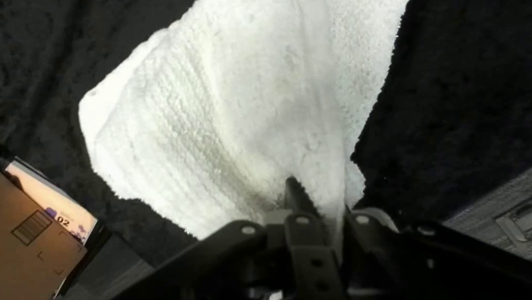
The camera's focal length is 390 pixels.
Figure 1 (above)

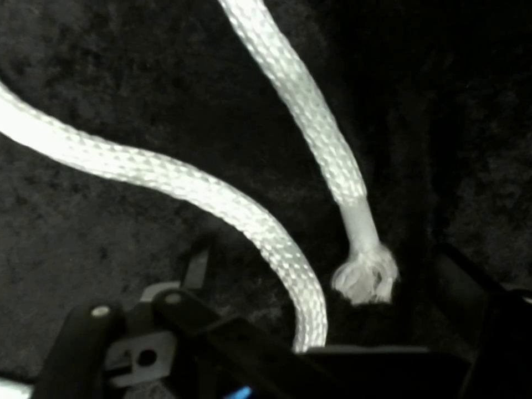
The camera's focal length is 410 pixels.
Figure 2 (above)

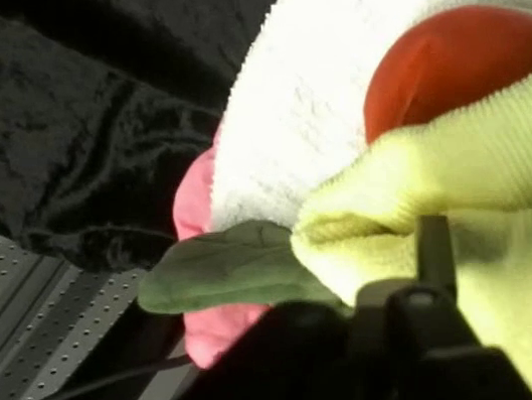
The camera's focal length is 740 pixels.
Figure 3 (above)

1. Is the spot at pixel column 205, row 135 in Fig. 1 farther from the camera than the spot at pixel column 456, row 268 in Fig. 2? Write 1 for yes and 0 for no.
1
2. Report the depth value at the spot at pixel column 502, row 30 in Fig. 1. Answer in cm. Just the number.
21.9
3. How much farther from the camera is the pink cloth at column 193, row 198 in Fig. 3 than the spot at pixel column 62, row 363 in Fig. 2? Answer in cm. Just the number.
25.5
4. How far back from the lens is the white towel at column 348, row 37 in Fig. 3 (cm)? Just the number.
26.8
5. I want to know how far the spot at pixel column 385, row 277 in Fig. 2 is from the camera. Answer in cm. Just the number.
17.5
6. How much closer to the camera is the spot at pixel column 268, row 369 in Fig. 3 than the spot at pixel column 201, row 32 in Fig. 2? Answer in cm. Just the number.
4.3
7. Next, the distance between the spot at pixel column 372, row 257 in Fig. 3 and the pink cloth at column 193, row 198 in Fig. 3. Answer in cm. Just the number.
16.6
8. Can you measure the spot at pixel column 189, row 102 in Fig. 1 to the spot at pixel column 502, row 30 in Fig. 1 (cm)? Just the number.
17.4
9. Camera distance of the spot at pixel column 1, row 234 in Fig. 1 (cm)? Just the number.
63.8
